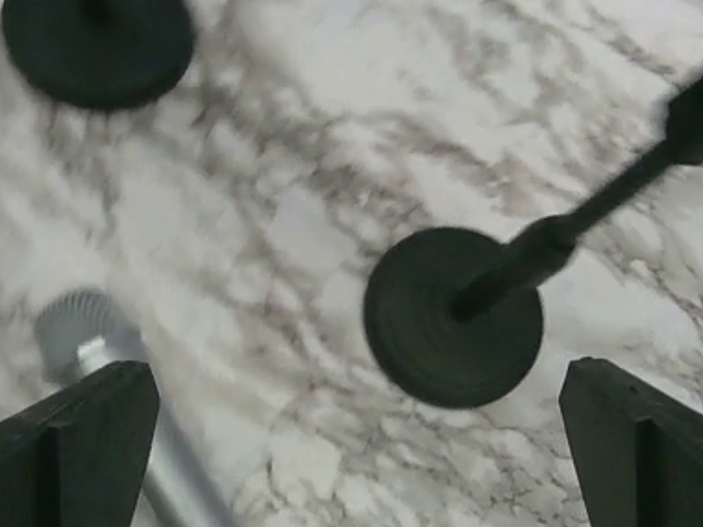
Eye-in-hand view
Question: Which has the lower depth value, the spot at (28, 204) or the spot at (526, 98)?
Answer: spot at (28, 204)

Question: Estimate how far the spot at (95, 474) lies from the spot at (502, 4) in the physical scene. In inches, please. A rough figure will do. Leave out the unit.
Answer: 18

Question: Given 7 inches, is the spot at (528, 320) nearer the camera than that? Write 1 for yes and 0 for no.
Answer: 0

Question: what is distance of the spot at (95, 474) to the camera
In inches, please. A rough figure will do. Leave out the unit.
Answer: 5

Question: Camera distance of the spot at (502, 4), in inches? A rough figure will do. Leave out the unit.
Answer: 20

